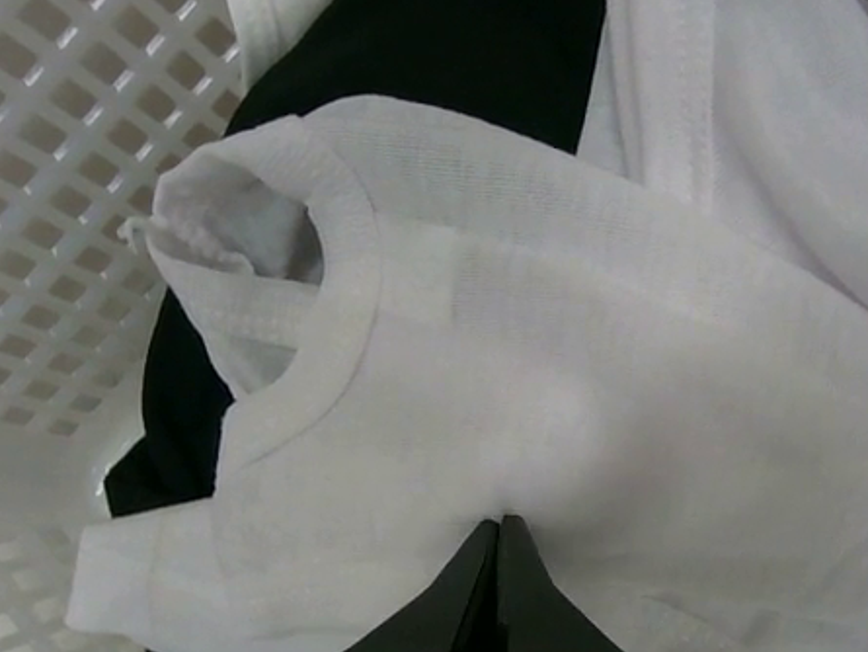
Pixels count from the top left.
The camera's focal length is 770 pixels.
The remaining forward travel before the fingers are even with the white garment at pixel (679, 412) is 1.2 centimetres.
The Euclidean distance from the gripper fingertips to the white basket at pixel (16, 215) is 12.8 centimetres.
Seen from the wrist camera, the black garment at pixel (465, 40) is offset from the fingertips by 0.6 centimetres left.
